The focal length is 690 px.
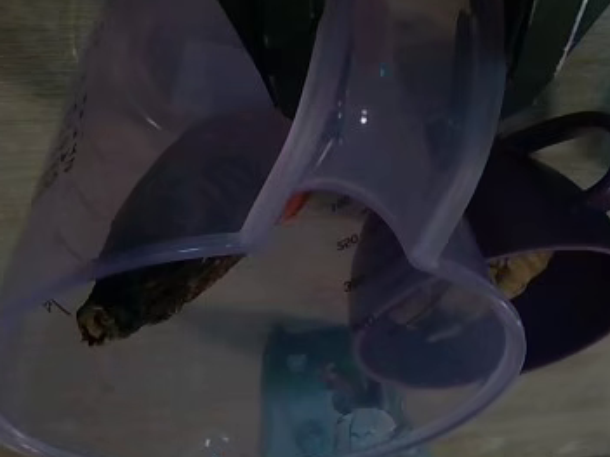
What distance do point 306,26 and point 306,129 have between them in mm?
16

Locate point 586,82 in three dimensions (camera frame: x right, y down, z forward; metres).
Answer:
(0.096, -0.050, 0.228)

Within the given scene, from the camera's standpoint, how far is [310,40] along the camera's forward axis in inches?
3.11

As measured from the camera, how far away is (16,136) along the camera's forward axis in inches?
8.86

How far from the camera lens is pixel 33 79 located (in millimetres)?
206

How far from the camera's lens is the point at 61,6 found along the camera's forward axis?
18.5cm

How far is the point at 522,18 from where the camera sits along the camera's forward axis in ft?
0.250

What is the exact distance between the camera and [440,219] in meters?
0.100

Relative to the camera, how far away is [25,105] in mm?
214

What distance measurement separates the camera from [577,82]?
0.228 metres

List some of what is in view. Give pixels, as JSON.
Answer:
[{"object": "clear purple measuring jug", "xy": [251, 291]}]

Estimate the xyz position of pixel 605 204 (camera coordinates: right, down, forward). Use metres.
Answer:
(0.095, -0.008, 0.213)
